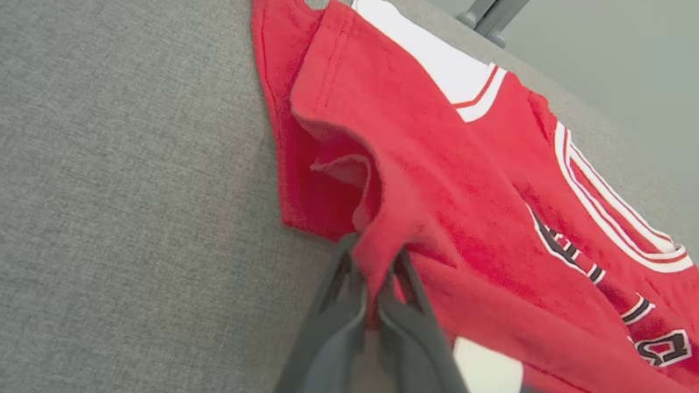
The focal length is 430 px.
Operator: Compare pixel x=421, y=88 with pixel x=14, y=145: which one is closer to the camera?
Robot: Pixel x=14, y=145
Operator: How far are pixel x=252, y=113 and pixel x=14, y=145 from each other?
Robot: 0.097 m
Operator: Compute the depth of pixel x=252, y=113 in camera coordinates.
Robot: 0.215 m
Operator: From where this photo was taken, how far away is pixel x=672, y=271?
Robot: 0.318 m
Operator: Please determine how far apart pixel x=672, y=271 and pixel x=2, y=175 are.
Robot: 0.413 m
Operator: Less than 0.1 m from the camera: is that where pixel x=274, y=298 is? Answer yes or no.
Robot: No
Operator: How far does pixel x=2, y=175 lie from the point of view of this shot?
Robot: 0.150 m
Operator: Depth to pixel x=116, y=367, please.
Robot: 0.139 m
